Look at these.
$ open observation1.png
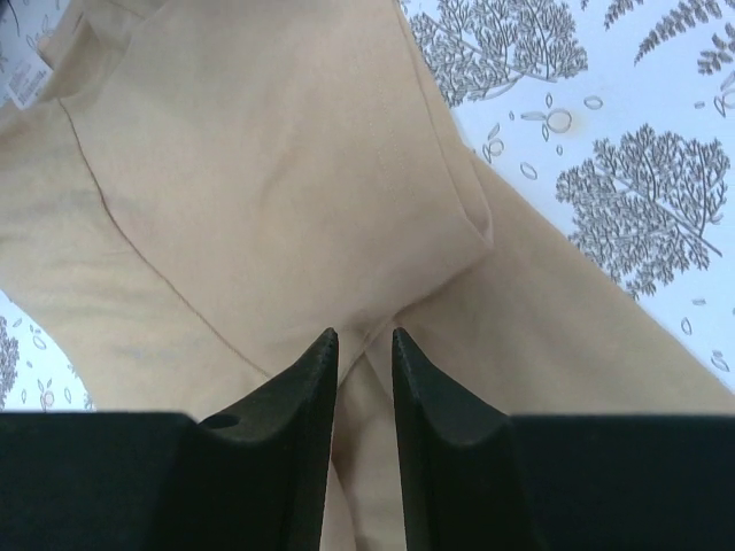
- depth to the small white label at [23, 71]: 268 millimeters
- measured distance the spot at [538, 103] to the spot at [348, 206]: 87 millimeters
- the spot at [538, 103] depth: 179 millimeters
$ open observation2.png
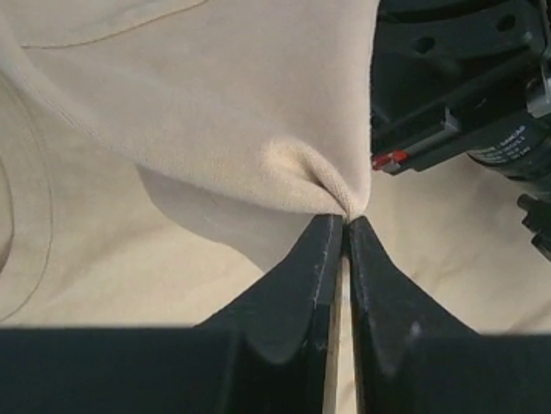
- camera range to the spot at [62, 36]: 240 millimeters
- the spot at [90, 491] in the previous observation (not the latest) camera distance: 31 millimeters
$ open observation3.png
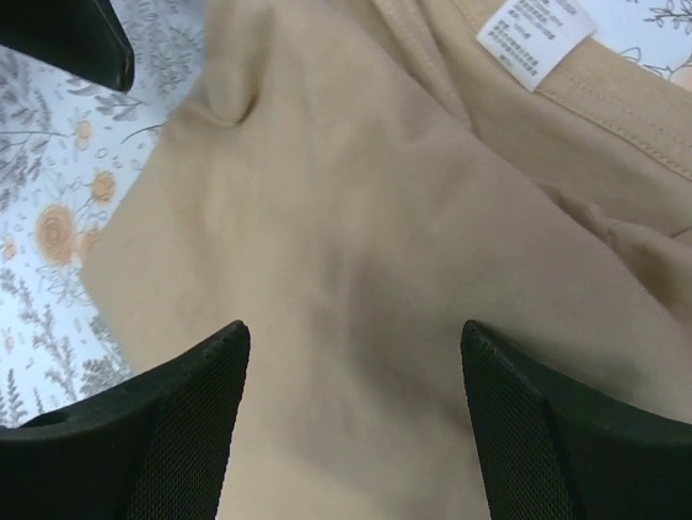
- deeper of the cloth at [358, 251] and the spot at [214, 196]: the spot at [214, 196]
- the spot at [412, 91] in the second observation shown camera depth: 249 millimeters
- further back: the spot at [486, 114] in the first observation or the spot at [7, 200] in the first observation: the spot at [7, 200] in the first observation
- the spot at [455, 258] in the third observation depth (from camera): 140 millimeters
